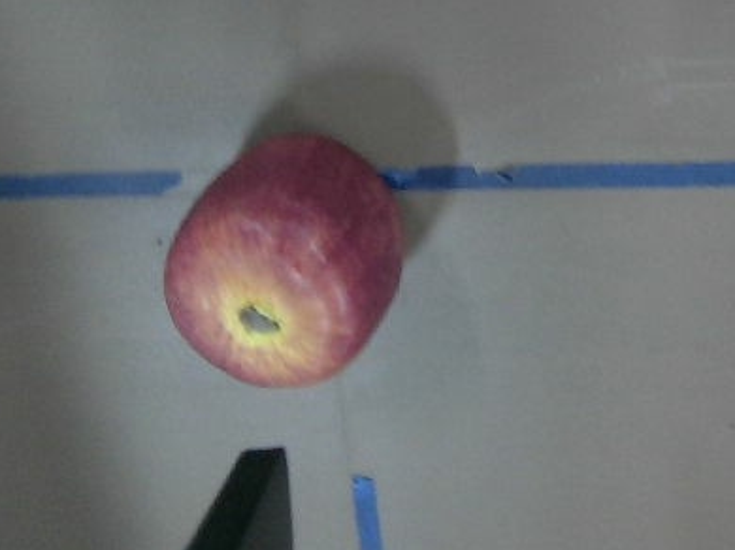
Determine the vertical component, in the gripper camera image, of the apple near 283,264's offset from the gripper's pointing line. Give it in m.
up 0.012 m
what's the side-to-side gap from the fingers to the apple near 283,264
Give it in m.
left 0.074 m
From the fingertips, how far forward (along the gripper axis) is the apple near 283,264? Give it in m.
0.104 m
